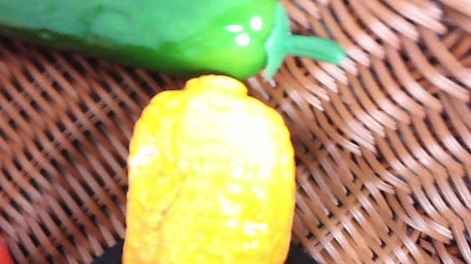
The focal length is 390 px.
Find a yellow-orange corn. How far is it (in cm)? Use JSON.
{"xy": [209, 223], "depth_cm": 8.6}
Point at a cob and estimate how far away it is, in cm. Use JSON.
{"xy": [205, 261], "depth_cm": 8.6}
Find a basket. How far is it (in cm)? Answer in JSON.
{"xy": [368, 164], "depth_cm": 13.9}
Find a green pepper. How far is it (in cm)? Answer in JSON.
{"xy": [111, 9], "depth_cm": 11.5}
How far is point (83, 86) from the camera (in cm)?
14.4
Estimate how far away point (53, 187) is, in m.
0.145
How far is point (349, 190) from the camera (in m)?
0.142
